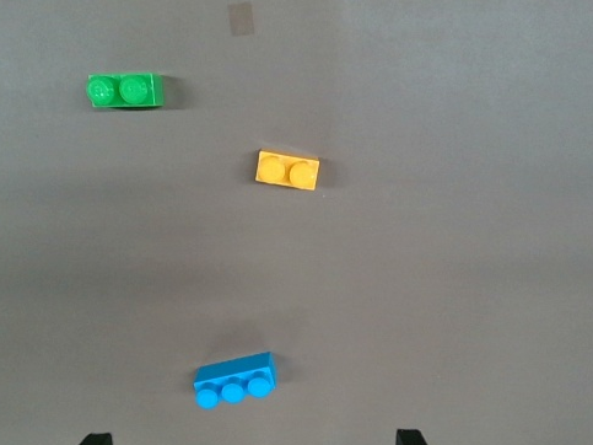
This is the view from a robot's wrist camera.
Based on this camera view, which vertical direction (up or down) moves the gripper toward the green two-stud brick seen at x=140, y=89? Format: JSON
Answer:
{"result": "up"}
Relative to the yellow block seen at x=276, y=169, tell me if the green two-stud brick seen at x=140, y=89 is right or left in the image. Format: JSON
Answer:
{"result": "left"}
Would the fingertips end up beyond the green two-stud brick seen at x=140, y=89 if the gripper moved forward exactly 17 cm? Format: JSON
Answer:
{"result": false}
